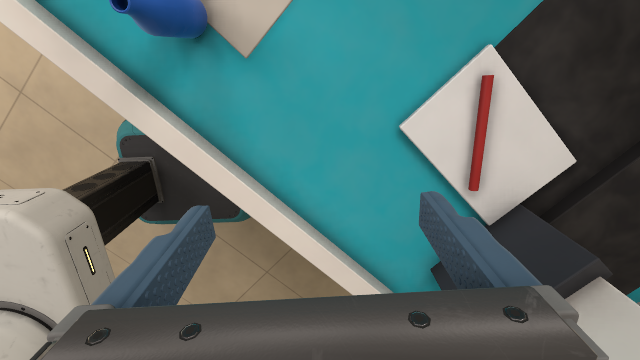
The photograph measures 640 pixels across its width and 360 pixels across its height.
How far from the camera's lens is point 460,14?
328 millimetres

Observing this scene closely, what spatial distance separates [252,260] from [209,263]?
228mm

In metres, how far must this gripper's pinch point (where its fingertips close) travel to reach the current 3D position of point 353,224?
0.264

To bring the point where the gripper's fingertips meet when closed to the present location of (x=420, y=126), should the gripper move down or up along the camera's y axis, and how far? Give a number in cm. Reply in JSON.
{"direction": "up", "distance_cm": 8.3}

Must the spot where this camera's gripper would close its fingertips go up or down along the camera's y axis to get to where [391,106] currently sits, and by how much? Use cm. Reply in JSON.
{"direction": "up", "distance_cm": 10.7}

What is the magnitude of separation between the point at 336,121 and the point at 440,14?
0.525 feet

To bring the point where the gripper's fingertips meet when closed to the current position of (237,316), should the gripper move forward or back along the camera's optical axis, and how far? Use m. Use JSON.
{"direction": "back", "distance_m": 0.093}

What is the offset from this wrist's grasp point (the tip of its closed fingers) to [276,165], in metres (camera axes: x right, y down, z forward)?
(-0.053, -0.038, 0.225)

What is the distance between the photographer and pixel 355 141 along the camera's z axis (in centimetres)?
37.7

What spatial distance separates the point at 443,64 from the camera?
0.346 m

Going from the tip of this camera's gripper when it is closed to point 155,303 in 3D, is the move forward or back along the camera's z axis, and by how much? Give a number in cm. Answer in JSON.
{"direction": "back", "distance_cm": 5.7}

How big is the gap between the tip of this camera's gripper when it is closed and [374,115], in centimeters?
23.5

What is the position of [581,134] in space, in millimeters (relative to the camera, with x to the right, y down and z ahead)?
(322, -56, 372)

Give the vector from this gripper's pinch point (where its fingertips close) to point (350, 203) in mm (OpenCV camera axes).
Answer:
(44, 13, 244)

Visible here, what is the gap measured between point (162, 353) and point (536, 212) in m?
0.477

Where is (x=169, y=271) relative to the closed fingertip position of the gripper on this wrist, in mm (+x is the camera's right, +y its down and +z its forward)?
(-56, 16, -46)

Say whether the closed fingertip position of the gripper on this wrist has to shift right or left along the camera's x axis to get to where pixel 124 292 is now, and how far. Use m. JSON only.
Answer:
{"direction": "left", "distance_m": 0.061}

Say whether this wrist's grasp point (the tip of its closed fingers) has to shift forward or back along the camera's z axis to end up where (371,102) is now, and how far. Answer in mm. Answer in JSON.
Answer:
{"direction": "forward", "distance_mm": 198}

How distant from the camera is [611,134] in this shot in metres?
0.372

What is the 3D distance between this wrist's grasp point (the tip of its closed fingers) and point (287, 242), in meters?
0.243
